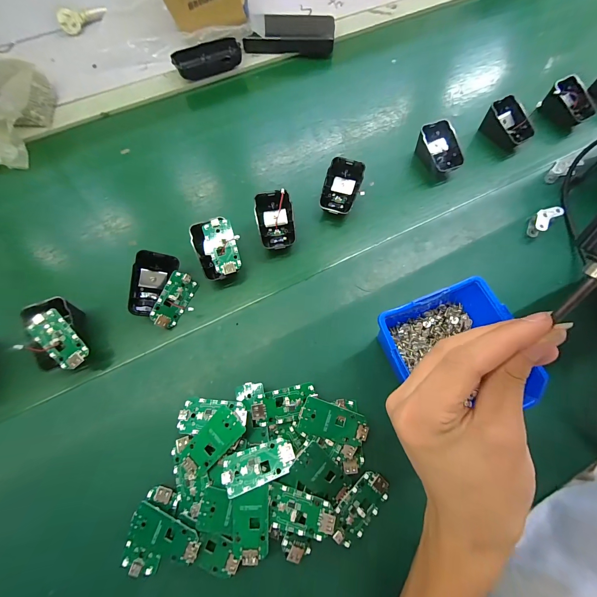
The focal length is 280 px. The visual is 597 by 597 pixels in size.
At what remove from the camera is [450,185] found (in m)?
0.388

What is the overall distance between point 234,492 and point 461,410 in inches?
7.73

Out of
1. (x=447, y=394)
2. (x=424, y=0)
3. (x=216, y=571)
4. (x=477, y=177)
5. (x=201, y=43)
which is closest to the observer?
(x=447, y=394)

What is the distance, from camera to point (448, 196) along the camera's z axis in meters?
0.382

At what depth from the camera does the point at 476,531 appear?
148 millimetres

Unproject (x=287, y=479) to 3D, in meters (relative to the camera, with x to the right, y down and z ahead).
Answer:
(-0.010, 0.157, 0.242)

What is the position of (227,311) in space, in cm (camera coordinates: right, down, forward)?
(-8.1, 1.5, 31.7)

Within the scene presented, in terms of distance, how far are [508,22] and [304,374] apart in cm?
77.0

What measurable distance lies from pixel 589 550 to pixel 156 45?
2.635ft

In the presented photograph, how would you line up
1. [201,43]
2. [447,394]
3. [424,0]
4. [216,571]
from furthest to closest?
[424,0] → [201,43] → [216,571] → [447,394]

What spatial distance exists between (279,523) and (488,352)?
21.8 cm

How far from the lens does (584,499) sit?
22.3 cm

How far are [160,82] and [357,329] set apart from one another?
1.706 feet

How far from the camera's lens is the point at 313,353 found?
301mm

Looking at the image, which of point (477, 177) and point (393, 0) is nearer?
point (477, 177)

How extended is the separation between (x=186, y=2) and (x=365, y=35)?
12.35 inches

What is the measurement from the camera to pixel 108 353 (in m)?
0.306

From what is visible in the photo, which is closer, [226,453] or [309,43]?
[226,453]

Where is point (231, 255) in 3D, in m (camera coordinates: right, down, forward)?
(-0.076, -0.049, 0.317)

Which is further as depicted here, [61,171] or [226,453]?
[61,171]

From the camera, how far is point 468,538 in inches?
5.91

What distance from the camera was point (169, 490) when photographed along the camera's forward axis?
0.252 metres

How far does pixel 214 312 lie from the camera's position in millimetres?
317
